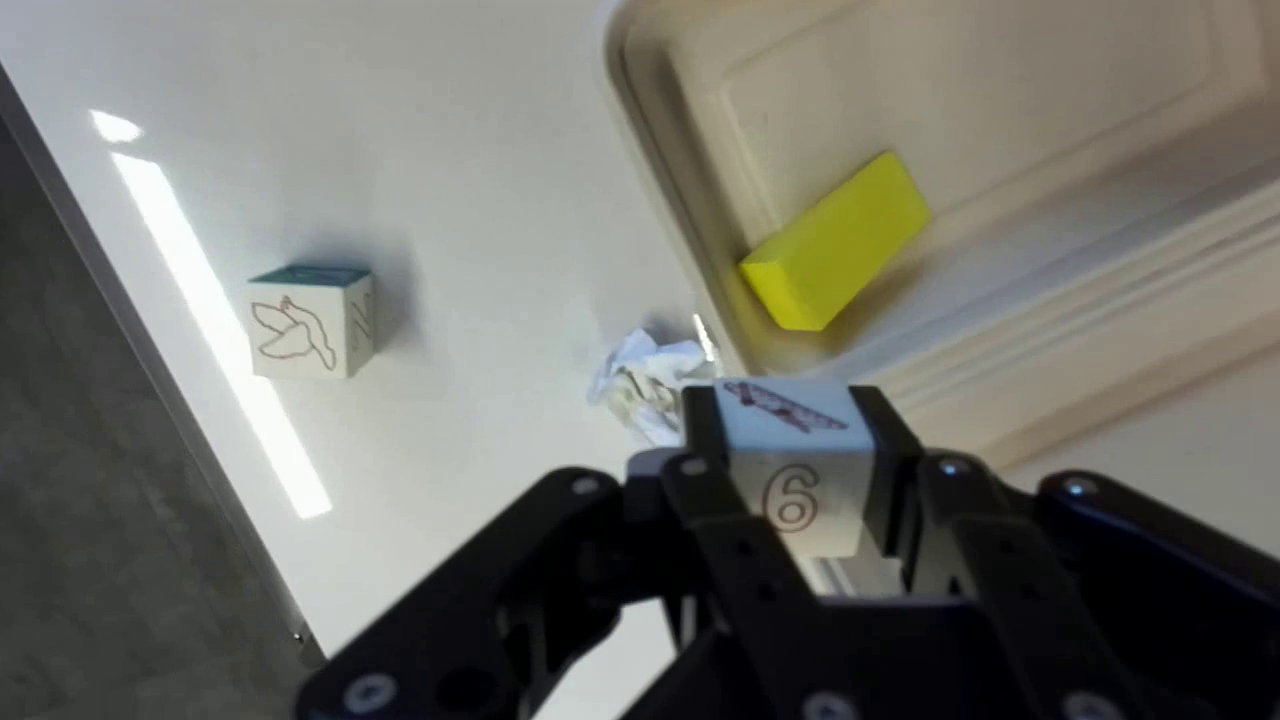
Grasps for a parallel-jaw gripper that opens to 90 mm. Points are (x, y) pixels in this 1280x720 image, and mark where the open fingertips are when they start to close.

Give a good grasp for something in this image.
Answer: [[204, 317], [439, 315]]

